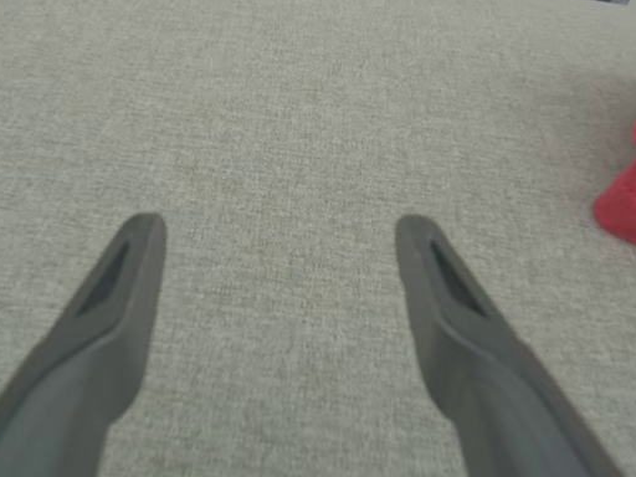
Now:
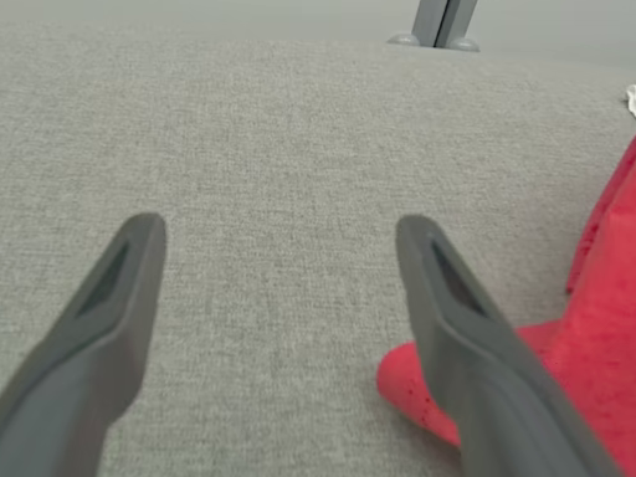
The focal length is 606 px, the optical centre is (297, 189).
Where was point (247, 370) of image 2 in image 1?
[504, 274]
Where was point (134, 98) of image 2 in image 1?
[348, 27]
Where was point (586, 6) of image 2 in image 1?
out of view
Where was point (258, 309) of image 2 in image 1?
[506, 222]
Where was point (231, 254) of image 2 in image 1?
[470, 171]
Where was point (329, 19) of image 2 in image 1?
out of view
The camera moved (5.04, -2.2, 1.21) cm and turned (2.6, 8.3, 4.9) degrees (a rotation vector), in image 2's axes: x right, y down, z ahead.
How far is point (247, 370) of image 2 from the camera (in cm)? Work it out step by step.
Same point in image 1: (504, 274)
Lens distortion: small
Corrected for the turn = (504, 274) rotated by (-2.6, -8.3, -4.9) degrees = (418, 285)
Shift in x = 418 - 247 = 171 px
Pixels from centre = 418 - 297 = 121 px
Depth = (focal length * move right - pixels from centre * move ahead) / shift = (606 * 5.04 - 121 * 1.21) / 171 = (3054.24 - 146.41) / 171 = 2907.83 / 171 = 17.0 cm
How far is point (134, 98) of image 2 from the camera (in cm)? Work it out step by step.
Same point in image 1: (348, 27)
Lens distortion: small
Corrected for the turn = (348, 27) rotated by (-2.6, -8.3, -4.9) degrees = (247, 56)
Shift in x = 247 - 134 = 113 px
Pixels from centre = 247 - 297 = -50 px
Depth = (focal length * move right - pixels from centre * move ahead) / shift = (606 * 5.04 - (-50) * 1.21) / 113 = (3054.24 - (-60.5)) / 113 = 3114.74 / 113 = 27.6 cm
